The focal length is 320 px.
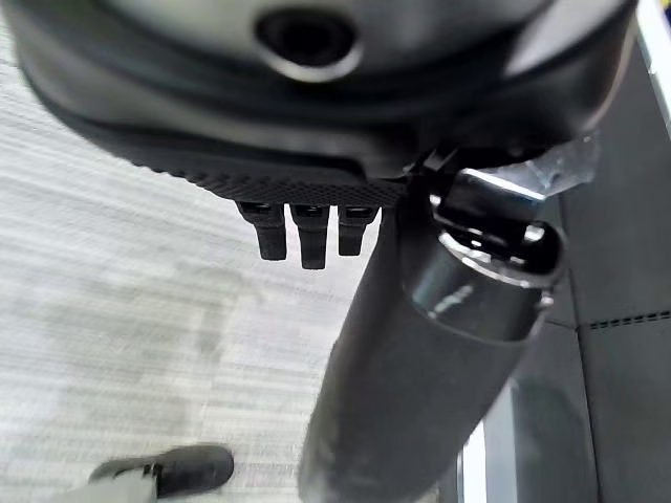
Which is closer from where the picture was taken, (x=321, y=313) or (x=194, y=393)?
(x=194, y=393)

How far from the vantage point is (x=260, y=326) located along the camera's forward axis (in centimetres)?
60.4

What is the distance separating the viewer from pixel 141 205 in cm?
57.7

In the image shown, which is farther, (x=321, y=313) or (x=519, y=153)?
(x=321, y=313)

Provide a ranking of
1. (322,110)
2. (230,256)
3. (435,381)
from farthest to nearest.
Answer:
(230,256) → (435,381) → (322,110)

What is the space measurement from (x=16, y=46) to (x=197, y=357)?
22.70 inches

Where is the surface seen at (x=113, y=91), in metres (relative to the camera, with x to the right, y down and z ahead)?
(-0.036, -0.026, 0.048)

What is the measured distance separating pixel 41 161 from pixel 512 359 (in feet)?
2.469

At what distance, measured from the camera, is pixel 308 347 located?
0.630m

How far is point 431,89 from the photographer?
47 millimetres

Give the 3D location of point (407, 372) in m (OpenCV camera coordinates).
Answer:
(0.013, 0.025, 0.073)

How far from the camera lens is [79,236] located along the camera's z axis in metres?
0.527

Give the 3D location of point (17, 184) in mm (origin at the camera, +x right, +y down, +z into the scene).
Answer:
(-540, -132, 511)

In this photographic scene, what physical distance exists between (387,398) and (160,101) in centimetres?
7.6

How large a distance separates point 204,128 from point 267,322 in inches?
23.20

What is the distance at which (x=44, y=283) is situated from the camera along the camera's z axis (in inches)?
19.37

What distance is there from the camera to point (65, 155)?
0.552 meters

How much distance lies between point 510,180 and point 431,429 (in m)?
0.061

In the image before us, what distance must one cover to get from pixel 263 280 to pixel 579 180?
1.978 feet

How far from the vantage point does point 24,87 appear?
0.553 metres

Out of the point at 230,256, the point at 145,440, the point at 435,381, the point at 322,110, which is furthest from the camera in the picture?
the point at 230,256

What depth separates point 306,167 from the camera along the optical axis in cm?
6.1
